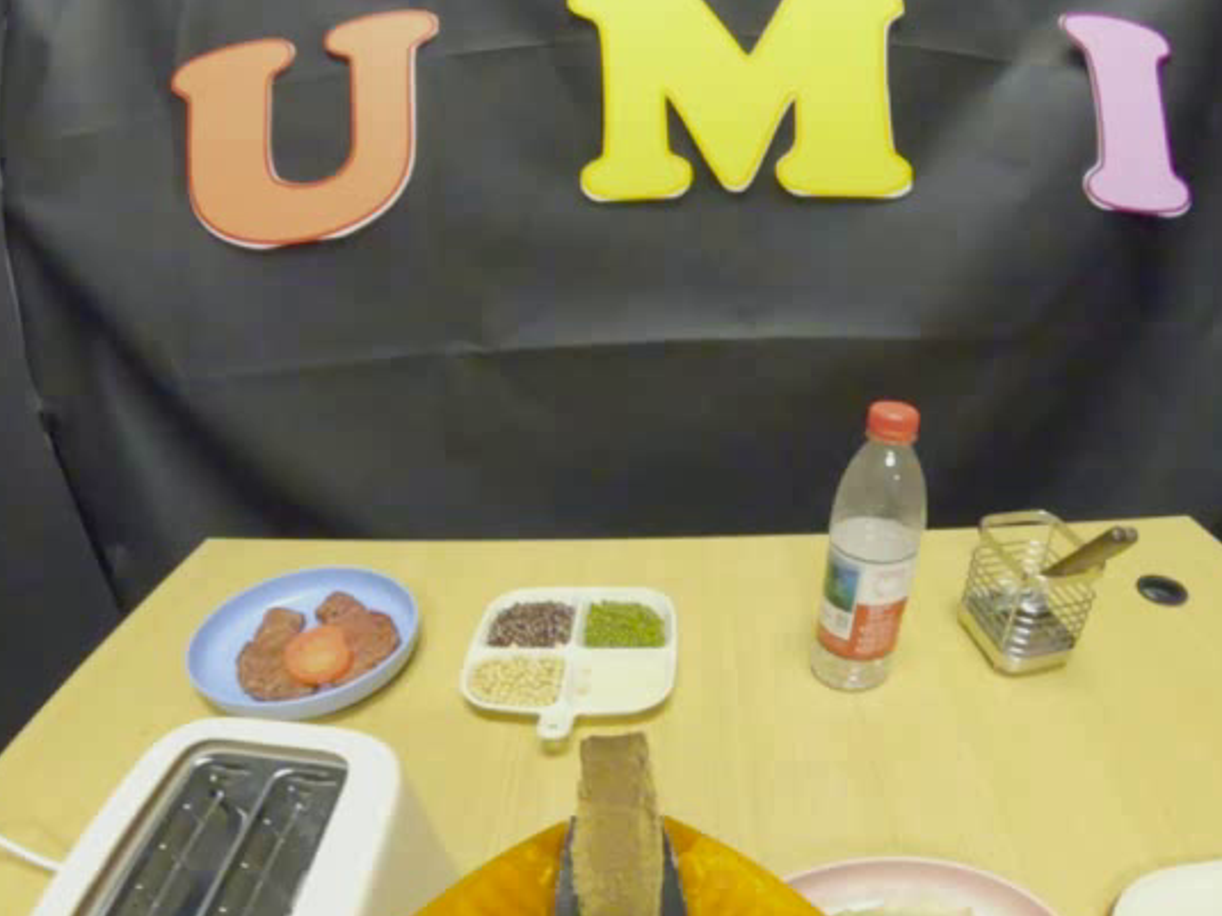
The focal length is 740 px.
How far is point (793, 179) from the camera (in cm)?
71.2
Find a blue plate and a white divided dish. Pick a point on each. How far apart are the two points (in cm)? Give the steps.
Blue plate: at (298, 592), depth ≈ 61.5 cm
White divided dish: at (613, 677), depth ≈ 53.2 cm
Difference across the image ≈ 29.9 cm
Depth difference = 61.5 − 53.2 = 8.3 cm
Distance = √(difference across the image² + depth difference²) = √(29.9² + 8.3²) = 31.0 cm
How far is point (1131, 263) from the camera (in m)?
0.719
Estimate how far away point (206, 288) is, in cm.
69.2
